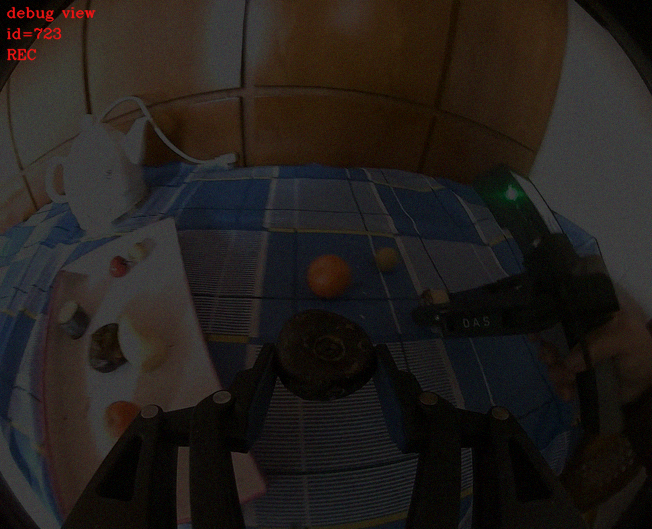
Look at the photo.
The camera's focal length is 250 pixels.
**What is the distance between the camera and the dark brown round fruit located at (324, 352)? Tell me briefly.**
The dark brown round fruit located at (324, 352) sits about 10.2 cm away.

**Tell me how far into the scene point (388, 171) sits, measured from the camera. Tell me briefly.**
It's about 46.9 cm away.

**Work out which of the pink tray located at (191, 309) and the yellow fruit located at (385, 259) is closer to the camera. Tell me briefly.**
The pink tray, it seems.

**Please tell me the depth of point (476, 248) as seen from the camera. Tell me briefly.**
It's about 33.2 cm away.

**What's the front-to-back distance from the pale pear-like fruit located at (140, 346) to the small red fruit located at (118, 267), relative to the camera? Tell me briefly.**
6.2 cm farther.

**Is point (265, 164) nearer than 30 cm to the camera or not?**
No

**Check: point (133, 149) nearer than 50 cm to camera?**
Yes

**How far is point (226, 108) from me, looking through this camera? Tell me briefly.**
Looks like 36.0 cm.

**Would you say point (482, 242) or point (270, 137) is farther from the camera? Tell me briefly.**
Point (270, 137) is deeper.

